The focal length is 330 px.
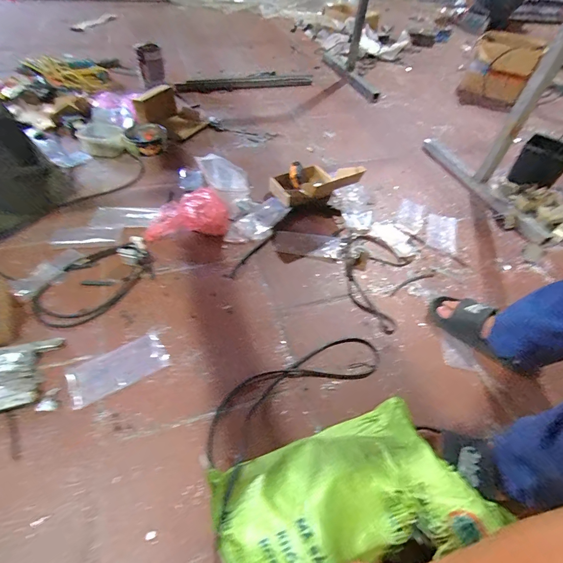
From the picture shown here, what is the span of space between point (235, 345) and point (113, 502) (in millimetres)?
352

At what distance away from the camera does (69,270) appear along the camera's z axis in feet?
2.780

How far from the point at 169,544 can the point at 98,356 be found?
15.01 inches

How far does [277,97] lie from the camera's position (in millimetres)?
1671

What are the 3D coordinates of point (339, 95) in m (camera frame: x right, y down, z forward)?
(0.313, -1.002, 1.787)

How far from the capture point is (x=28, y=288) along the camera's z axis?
79.2 cm

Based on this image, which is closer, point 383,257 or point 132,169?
point 383,257

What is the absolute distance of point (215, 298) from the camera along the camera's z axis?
842mm

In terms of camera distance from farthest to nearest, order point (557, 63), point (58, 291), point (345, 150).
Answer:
point (345, 150), point (557, 63), point (58, 291)

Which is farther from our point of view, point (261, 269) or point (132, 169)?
point (132, 169)

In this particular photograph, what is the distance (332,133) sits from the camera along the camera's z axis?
4.826 ft

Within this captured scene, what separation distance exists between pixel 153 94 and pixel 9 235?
78.6 cm

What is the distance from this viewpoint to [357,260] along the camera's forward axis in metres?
0.952

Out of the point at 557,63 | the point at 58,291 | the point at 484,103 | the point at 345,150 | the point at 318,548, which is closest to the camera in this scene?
the point at 318,548

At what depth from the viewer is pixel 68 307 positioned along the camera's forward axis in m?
0.789

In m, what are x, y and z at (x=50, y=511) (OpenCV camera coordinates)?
(-0.380, 0.378, 0.545)

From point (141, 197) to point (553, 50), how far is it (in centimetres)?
126.2

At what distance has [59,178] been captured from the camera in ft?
3.449

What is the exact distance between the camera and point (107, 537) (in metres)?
0.532

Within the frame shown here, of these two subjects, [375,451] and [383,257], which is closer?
[375,451]

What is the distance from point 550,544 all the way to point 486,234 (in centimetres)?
106.2

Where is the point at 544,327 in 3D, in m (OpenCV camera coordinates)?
(0.514, 0.090, 0.649)

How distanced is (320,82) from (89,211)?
149.2 cm
